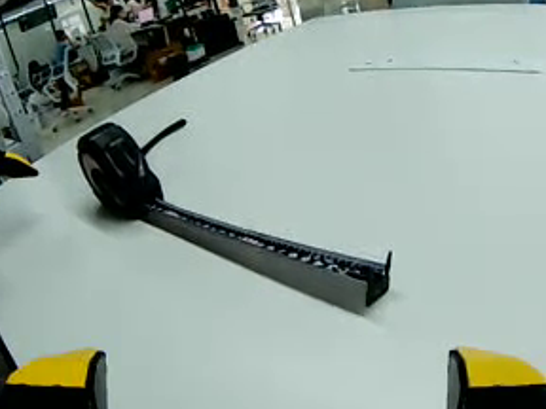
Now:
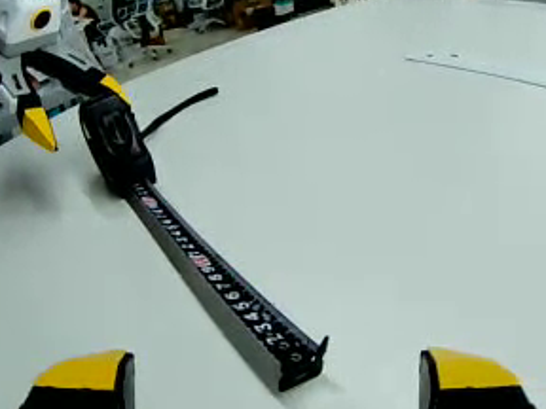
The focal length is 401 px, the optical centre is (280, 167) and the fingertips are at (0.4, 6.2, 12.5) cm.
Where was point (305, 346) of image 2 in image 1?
[370, 268]
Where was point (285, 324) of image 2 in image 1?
[348, 260]
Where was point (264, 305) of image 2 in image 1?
[323, 254]
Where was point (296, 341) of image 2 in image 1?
[361, 267]
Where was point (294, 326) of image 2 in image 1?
[357, 258]
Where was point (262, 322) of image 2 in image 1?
[328, 265]
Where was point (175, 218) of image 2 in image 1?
[205, 221]
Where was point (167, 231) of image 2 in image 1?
[206, 231]
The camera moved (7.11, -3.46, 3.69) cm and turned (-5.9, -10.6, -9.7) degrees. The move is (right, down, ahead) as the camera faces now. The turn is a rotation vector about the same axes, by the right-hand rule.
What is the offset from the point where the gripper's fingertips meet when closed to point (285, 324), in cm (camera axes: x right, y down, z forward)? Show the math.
Same point in image 1: (348, 260)
Lens distortion: small
Corrected for the turn = (348, 260) rotated by (5.9, 10.6, 9.7) degrees = (411, 237)
Disparity in x = 411 − 285 = 126 px
Pixels from centre = 411 − 280 = 131 px
Depth = (focal length × move right − pixels from centre × move ahead) / disparity = (401 × 7.11 − 131 × 3.69) / 126 = (2851.11 − 483.39) / 126 = 2367.72 / 126 = 18.8 cm
Right of the camera ≈ 0.3 cm
Down from the camera ≈ 7.8 cm
From the fingertips = (right, down, depth) − fingertips = (0.3, 7.8, 18.8) − (0.4, 6.2, 12.5) = (-0.1, 1.6, 6.3) cm
If I closed now, would that point be between the fingertips? no
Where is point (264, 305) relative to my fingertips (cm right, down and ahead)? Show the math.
Same point in image 1: (323, 254)
Lens distortion: small
Corrected for the turn = (323, 254) rotated by (5.9, 10.6, 9.7) degrees = (386, 226)
Disparity in x = 386 − 264 = 122 px
Pixels from centre = 386 − 280 = 106 px
Depth = (focal length × move right − pixels from centre × move ahead) / disparity = (401 × 7.11 − 106 × 3.69) / 122 = (2851.11 − 391.14) / 122 = 2459.97 / 122 = 20.2 cm
Right of the camera ≈ -0.8 cm
Down from the camera ≈ 7.3 cm
From the fingertips = (right, down, depth) − fingertips = (-0.8, 7.3, 20.2) − (0.4, 6.2, 12.5) = (-1.2, 1.1, 7.7) cm
If I closed now, would that point be between the fingertips? no
